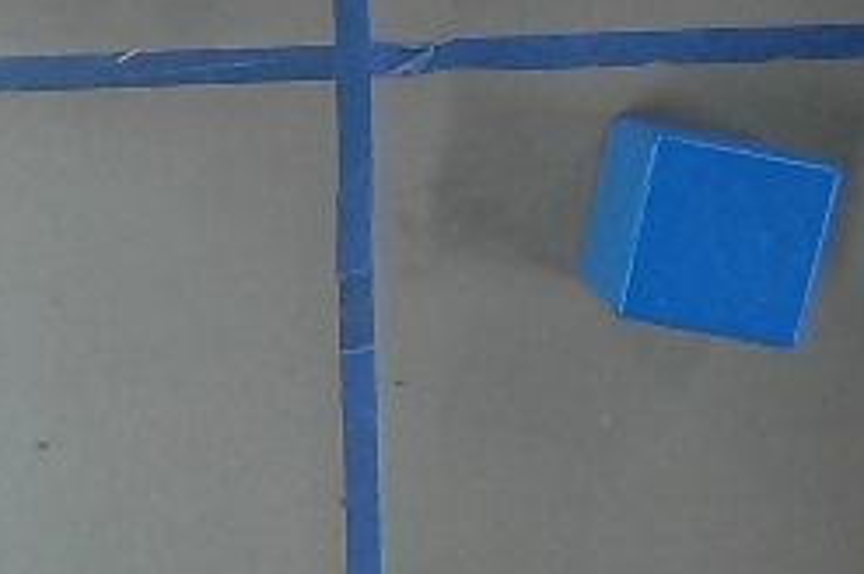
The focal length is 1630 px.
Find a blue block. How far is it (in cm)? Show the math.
Pixel: (708, 229)
Edge pixels: (592, 210), (822, 258)
Span in the image = √((822 − 592)² + (258 − 210)²) = 235 px
Actual span ≈ 6.2 cm
Depth = focal length × actual span / span in the image = 1630 × 6.2 / 235 = 43.0 cm
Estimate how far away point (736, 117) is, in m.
0.462
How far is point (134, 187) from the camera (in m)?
0.467
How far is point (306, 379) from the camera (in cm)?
47.4
